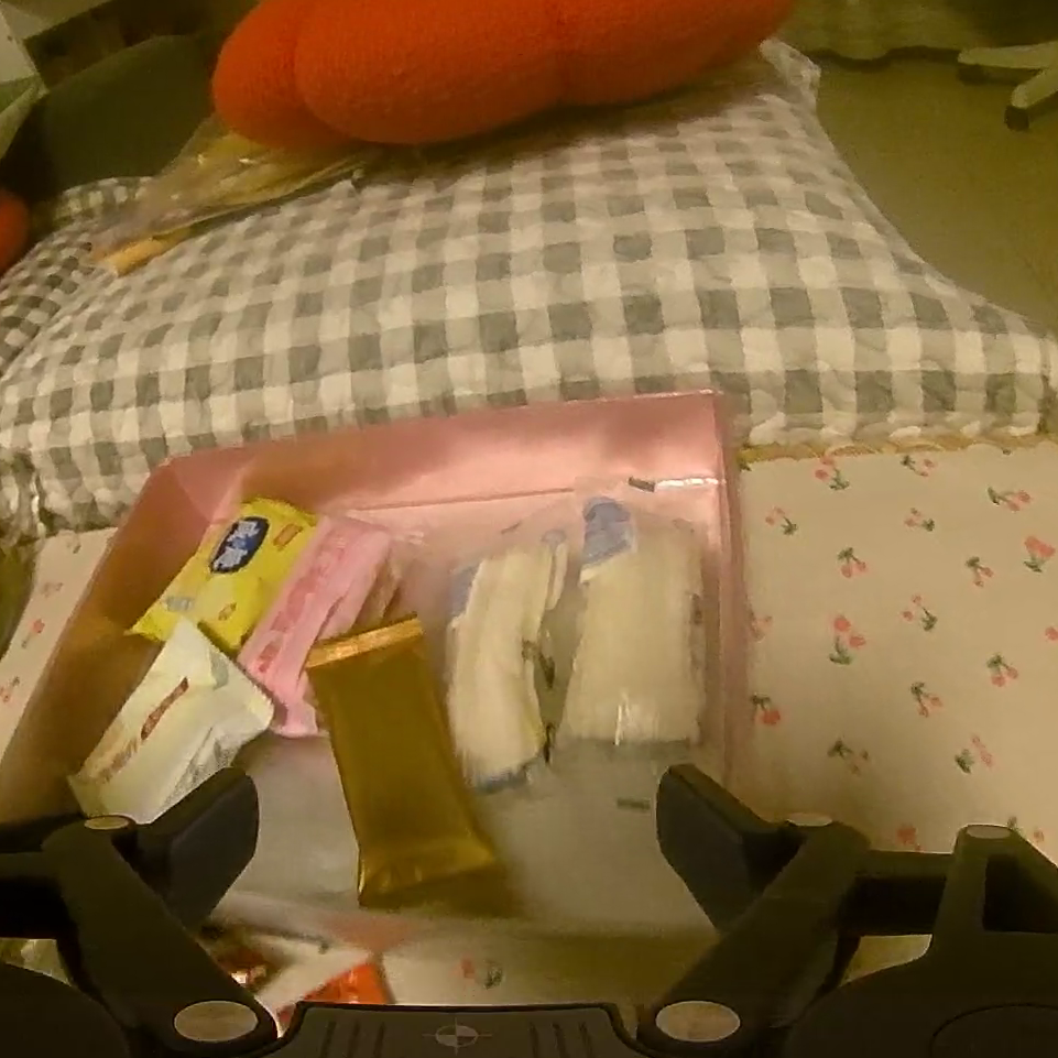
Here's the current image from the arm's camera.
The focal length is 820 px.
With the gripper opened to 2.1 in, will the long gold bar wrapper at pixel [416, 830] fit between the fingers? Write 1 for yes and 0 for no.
1
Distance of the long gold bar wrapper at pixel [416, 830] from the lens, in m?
From the viewpoint of this photo, the long gold bar wrapper at pixel [416, 830] is 0.225 m away.
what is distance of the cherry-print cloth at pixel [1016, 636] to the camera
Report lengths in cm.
The cherry-print cloth at pixel [1016, 636] has a depth from the camera of 23.0 cm.
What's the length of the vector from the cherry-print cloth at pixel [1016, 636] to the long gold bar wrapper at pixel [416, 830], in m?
Taking depth into account, the cherry-print cloth at pixel [1016, 636] and the long gold bar wrapper at pixel [416, 830] are 0.206 m apart.
